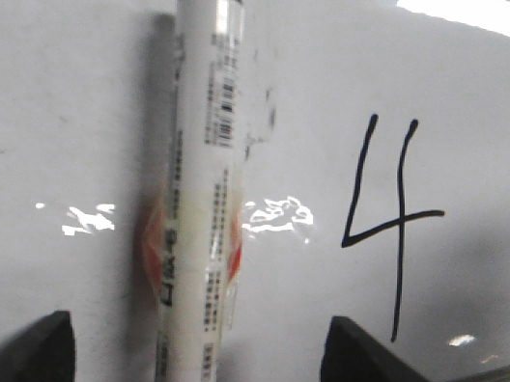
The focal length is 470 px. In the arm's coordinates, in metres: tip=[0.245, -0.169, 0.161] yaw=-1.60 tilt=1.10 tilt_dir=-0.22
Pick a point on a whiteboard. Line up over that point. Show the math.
Whiteboard: pixel (30, 103)
Going straight down, the gripper lands at: (199, 347)
Gap right in the image ≈ -0.053 m
Gap up in the image ≈ 0.042 m
Image right, in the arm's axes = (cos(yaw), sin(yaw)) = (cos(-1.60), sin(-1.60)) = (-0.029, -1.000)
Image up, in the arm's axes = (-sin(yaw), cos(yaw)) = (1.000, -0.029)
Move = gap right × image right + gap up × image up = -0.053 × (-0.029, -1.000) + 0.042 × (1.000, -0.029) = (0.044, 0.052) m
New position = tip + move = (0.245, -0.169) + (0.044, 0.052) = (0.289, -0.117) m
Length of the move = √(0.044² + 0.052²) = 0.068 m
Lined up before the move (within 0.02 m)? 0.068 ≥ 0.02, so no
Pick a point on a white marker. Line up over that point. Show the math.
White marker: pixel (204, 195)
Going straight down, the gripper lands at: (199, 347)
Gap right in the image ≈ -0.010 m
Gap up in the image ≈ 0.027 m
Image right, in the arm's axes = (cos(yaw), sin(yaw)) = (cos(-1.60), sin(-1.60)) = (-0.029, -1.000)
Image up, in the arm's axes = (-sin(yaw), cos(yaw)) = (1.000, -0.029)
Move = gap right × image right + gap up × image up = -0.010 × (-0.029, -1.000) + 0.027 × (1.000, -0.029) = (0.027, 0.009) m
New position = tip + move = (0.245, -0.169) + (0.027, 0.009) = (0.272, -0.160) m
Length of the move = √(0.027² + 0.009²) = 0.028 m
Lined up before the move (within 0.02 m)? 0.028 ≥ 0.02, so no
